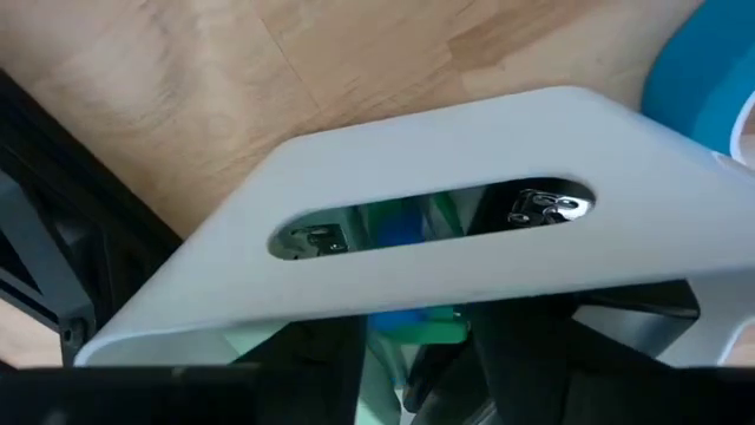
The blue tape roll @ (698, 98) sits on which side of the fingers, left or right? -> right
